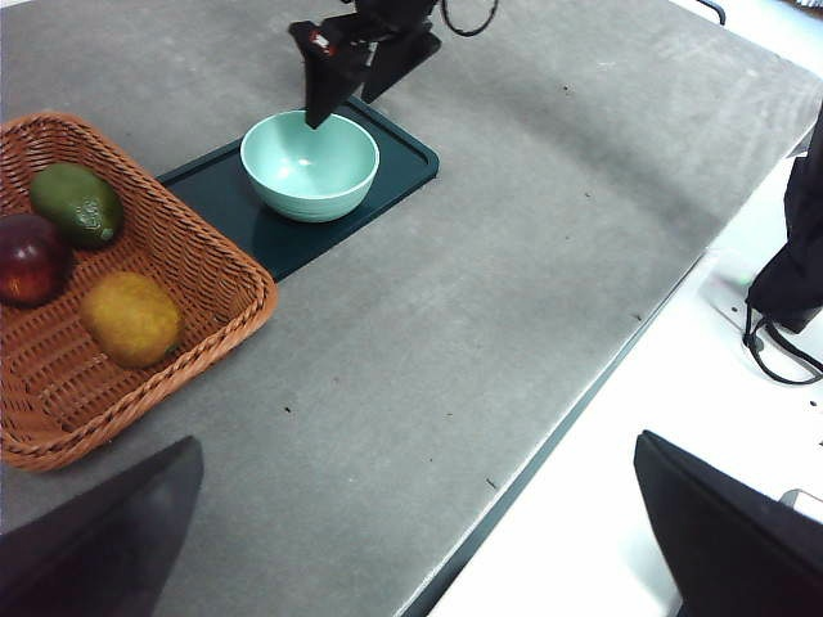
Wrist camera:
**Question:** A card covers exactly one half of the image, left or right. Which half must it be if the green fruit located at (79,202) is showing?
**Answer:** right

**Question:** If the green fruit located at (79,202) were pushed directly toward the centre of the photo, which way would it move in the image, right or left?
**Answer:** right

